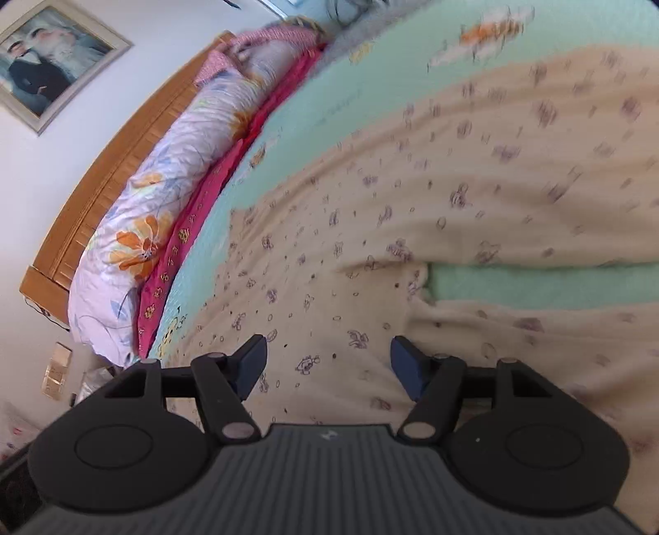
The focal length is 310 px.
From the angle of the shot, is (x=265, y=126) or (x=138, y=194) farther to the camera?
(x=265, y=126)

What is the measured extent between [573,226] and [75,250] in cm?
129.6

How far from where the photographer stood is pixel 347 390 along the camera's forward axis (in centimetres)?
15.0

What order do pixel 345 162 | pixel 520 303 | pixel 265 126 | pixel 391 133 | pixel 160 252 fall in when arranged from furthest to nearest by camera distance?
pixel 265 126 → pixel 160 252 → pixel 345 162 → pixel 391 133 → pixel 520 303

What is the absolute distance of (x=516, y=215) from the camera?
0.411ft

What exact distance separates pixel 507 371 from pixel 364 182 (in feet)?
0.691

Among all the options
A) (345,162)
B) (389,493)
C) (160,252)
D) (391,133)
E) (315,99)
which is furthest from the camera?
(160,252)

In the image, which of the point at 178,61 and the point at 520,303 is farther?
the point at 178,61

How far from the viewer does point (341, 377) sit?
158 millimetres

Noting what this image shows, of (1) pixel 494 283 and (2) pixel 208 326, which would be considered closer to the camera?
(1) pixel 494 283

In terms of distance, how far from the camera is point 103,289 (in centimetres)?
59.5

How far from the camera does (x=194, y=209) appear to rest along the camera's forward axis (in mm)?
772

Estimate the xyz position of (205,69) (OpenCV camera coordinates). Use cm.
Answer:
(-48.1, -76.4, 91.1)

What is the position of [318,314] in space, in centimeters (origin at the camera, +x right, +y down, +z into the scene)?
(-0.9, 3.0, 20.4)

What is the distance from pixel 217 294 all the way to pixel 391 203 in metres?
0.256

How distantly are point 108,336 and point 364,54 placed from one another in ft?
2.897

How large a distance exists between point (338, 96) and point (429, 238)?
0.442 m

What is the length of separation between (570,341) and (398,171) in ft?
0.578

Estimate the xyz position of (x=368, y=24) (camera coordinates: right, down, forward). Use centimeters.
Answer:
(14.0, -95.0, 89.5)

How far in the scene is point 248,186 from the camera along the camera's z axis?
57.9 centimetres

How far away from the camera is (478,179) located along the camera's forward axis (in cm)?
15.5

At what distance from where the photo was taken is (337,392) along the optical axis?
0.153 meters

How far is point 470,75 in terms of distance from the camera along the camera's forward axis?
0.225 meters
